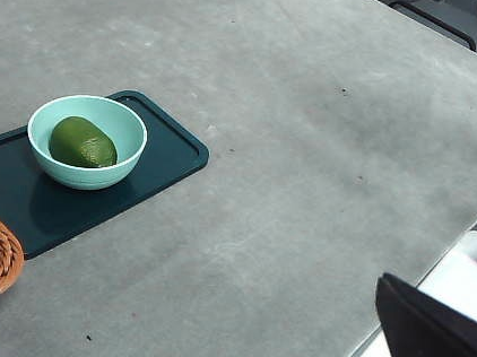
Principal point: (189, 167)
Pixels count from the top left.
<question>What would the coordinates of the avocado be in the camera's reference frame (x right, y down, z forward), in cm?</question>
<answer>(-11.4, -2.5, 53.2)</answer>
